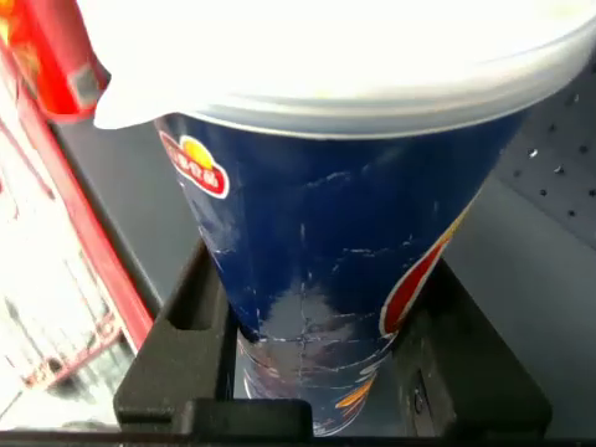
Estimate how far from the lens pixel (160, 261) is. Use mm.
Depth: 279 millimeters.

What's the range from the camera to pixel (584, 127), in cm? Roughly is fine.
Close to 28 centimeters.

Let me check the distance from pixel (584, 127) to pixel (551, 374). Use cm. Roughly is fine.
My estimate is 16 centimeters.

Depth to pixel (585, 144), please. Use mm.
It's roughly 280 millimeters from the lens.

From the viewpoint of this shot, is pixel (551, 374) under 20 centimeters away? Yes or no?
No.

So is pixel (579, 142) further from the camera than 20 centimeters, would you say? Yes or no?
Yes.

